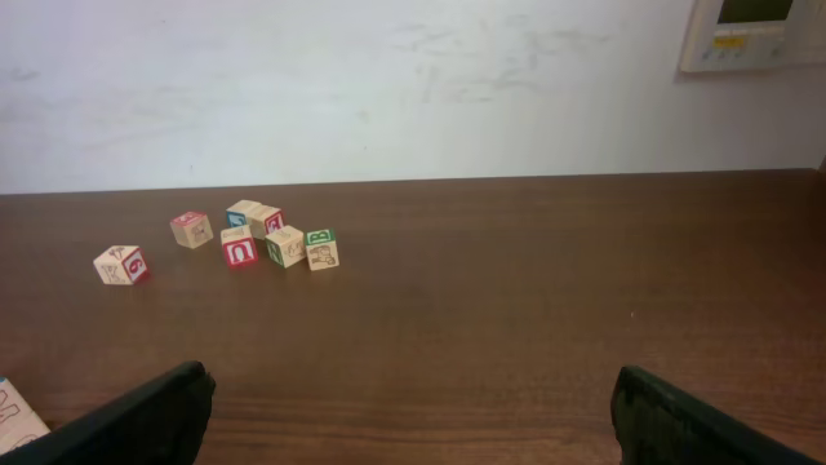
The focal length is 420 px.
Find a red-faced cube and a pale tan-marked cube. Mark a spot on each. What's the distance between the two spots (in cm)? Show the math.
Red-faced cube: pixel (236, 237), depth ≈ 43.8 cm
Pale tan-marked cube: pixel (190, 225), depth ≈ 47.6 cm
Offset across the image ≈ 7.0 cm
Depth offset = 47.6 - 43.8 = 3.8 cm
Distance = √(offset across the image² + depth offset²) = √(7.0² + 3.8²) = 8.0 cm
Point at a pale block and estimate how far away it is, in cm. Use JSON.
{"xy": [241, 208], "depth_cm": 49.7}
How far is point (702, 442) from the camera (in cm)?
6.7
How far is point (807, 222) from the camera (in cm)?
47.5
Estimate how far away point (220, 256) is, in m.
0.468
